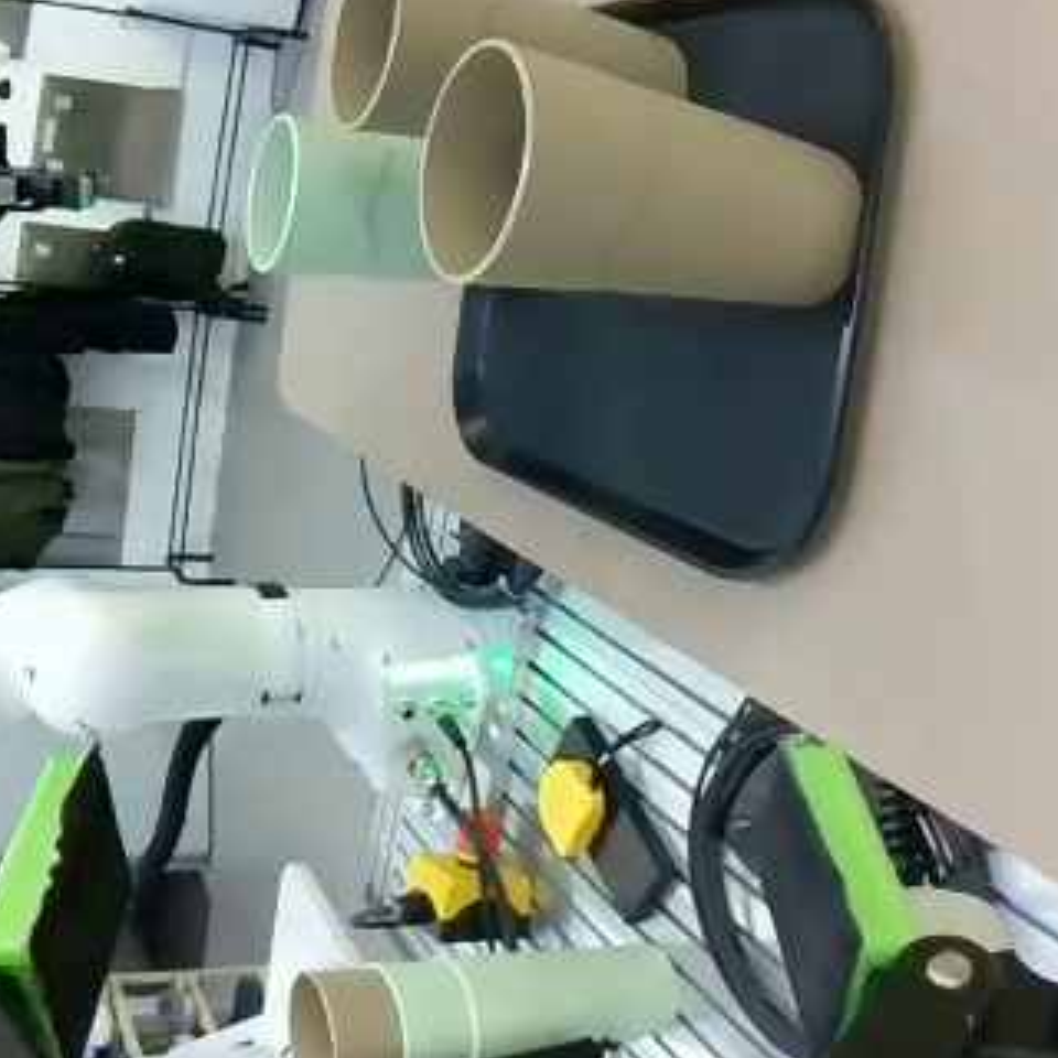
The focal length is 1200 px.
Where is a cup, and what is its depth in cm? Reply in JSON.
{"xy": [573, 176], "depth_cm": 37.8}
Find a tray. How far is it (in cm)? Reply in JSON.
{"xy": [682, 421], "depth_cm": 54.9}
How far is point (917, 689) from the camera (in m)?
0.41
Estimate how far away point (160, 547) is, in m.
4.45
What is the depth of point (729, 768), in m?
0.68
